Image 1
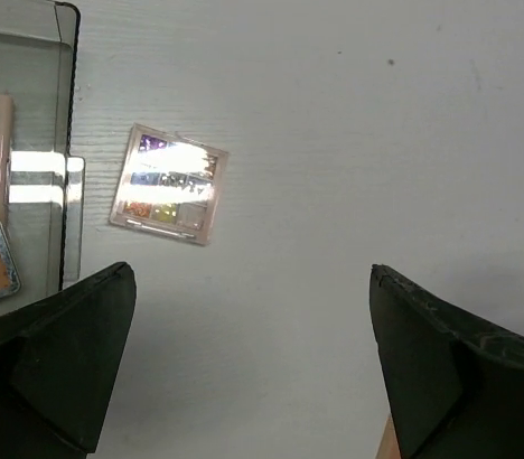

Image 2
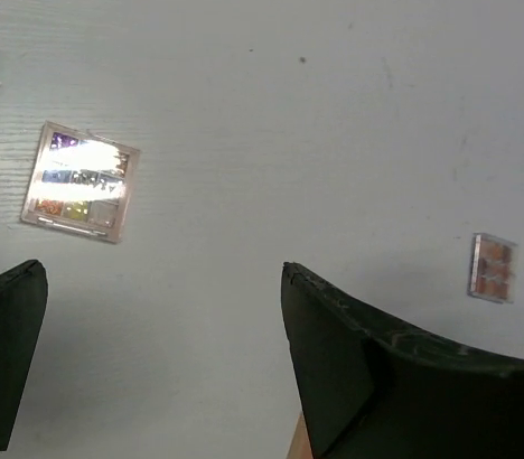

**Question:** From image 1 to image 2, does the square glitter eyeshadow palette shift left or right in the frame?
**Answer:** Left

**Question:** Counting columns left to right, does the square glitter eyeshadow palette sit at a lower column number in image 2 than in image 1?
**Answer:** Yes

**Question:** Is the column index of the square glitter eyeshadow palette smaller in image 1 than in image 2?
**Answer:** No

